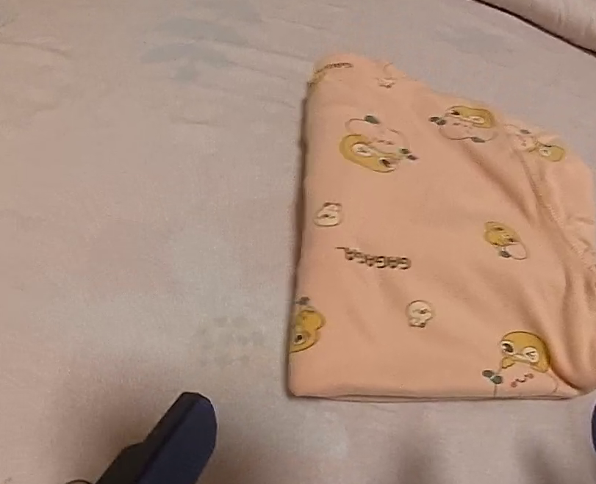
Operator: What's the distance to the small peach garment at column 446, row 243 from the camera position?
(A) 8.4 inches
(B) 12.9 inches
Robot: (A)
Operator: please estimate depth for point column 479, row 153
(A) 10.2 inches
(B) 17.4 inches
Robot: (A)
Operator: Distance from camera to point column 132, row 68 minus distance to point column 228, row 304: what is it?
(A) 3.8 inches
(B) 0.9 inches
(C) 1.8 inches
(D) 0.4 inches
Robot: (A)
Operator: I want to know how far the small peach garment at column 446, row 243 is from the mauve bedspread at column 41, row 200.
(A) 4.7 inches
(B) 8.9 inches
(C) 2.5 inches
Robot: (B)
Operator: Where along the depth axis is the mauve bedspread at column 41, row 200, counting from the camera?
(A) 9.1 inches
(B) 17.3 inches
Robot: (A)
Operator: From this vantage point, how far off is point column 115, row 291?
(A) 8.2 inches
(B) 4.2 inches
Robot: (A)
